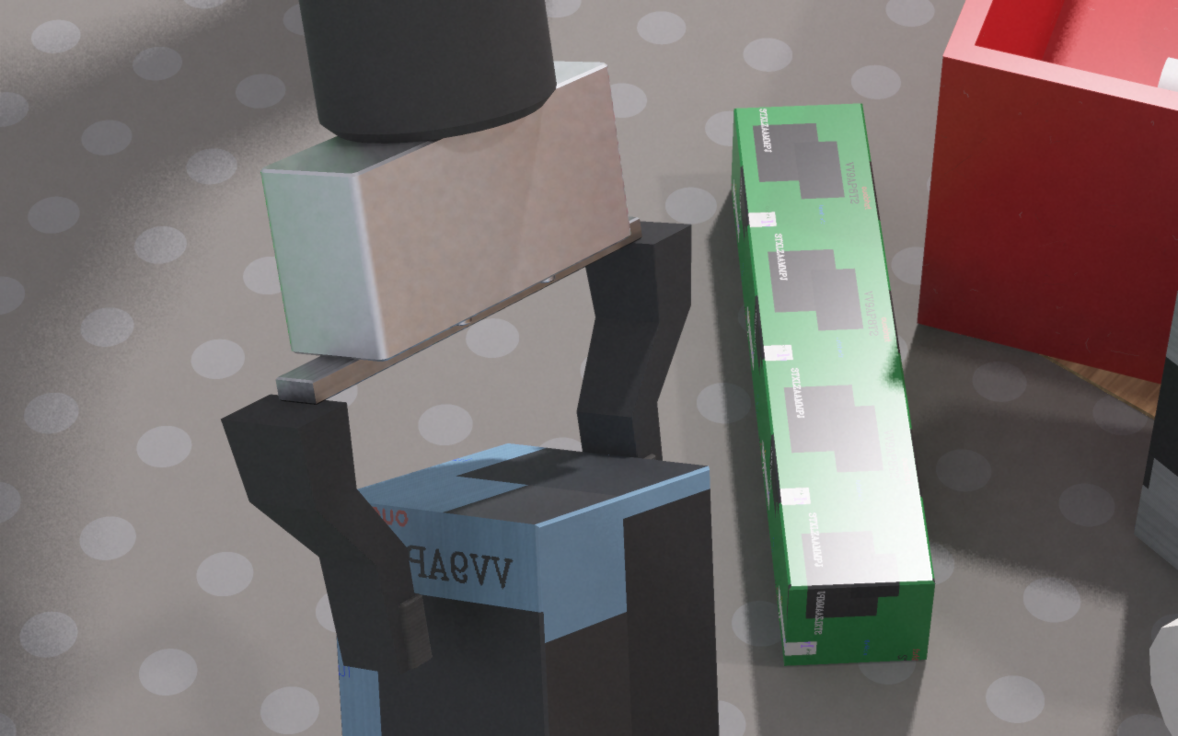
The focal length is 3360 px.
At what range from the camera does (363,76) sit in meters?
0.786

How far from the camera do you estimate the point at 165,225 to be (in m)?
1.148

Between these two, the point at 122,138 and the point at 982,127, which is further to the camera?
the point at 122,138

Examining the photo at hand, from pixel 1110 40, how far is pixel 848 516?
27.2cm

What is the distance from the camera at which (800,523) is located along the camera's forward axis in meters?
1.009

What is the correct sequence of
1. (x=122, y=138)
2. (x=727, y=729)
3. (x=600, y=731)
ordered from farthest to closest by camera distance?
(x=122, y=138)
(x=727, y=729)
(x=600, y=731)

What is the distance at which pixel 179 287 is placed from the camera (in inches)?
44.44

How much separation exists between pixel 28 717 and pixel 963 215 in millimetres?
331

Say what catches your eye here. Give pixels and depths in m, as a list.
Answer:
- box (829,390): 1.044 m

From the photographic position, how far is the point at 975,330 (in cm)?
110.7

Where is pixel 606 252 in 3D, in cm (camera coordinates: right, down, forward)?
(0.4, -3.0, 86.4)

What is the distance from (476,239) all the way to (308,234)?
45 millimetres

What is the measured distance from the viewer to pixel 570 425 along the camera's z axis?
1087mm

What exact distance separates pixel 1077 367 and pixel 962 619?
4.41 inches

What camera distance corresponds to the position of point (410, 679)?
32.93 inches

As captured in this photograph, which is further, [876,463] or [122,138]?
[122,138]

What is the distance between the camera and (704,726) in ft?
2.843

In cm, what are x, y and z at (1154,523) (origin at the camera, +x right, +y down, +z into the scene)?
(17.5, 4.8, 104.0)
